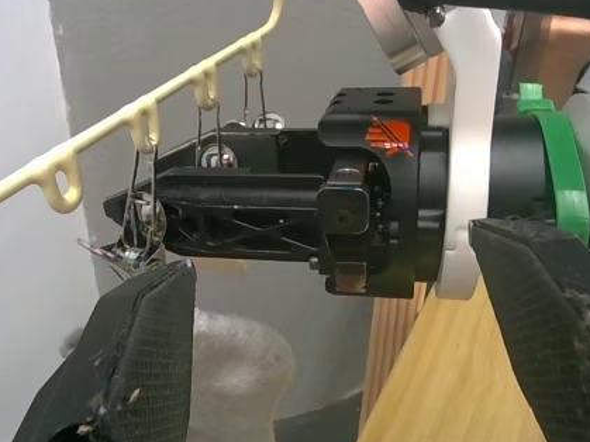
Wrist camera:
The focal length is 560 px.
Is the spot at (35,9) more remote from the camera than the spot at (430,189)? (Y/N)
Y
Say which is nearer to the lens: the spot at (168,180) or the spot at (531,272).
The spot at (531,272)
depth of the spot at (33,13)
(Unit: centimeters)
Approximately 81.4 cm
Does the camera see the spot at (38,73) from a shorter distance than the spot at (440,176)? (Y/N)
N
